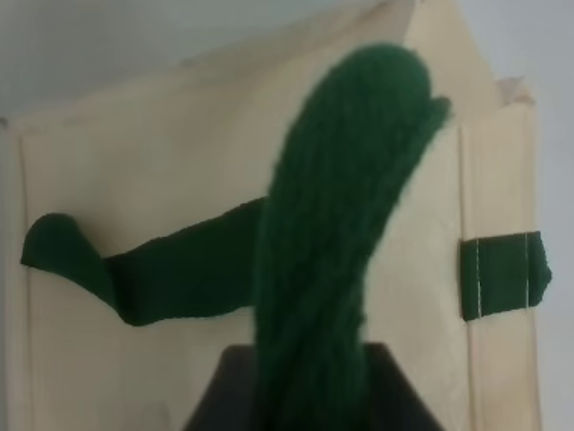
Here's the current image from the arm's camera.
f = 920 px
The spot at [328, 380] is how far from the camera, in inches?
3.8 in.

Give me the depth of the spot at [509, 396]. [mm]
468 mm.

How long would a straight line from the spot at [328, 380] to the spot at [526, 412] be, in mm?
402 mm.

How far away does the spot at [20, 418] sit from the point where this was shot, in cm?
44.5 cm.

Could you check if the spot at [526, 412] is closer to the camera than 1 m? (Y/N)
Y.

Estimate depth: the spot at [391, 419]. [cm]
9.9 cm.

